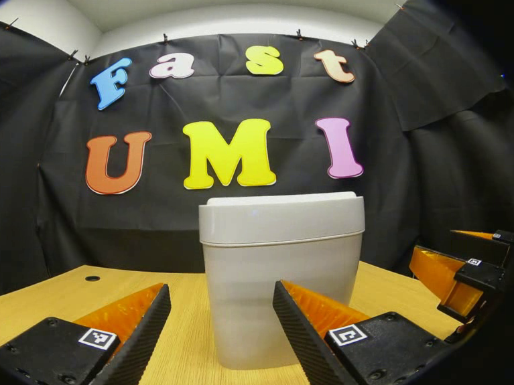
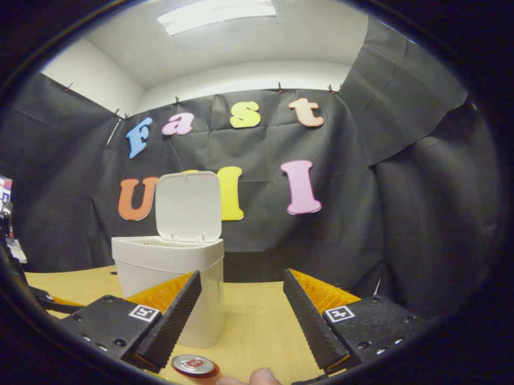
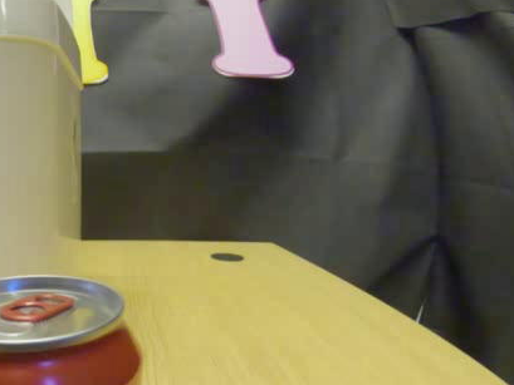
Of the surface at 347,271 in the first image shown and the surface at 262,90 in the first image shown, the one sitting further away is the surface at 262,90 in the first image shown.
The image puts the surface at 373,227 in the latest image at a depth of 0.908 m.
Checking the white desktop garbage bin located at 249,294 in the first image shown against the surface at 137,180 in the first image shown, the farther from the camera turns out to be the surface at 137,180 in the first image shown.
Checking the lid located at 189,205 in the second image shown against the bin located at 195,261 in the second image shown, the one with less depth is the bin.
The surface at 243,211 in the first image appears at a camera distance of 0.198 m.
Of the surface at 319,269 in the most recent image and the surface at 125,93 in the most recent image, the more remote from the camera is the surface at 125,93 in the most recent image.
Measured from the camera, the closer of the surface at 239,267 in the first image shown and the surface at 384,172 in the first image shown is the surface at 239,267 in the first image shown.
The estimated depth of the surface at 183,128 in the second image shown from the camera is 0.988 m.
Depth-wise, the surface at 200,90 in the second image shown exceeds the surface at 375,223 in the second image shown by 0.809 m.
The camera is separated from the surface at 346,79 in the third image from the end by 0.887 m.
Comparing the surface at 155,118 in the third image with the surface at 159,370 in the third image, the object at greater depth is the surface at 155,118 in the third image.
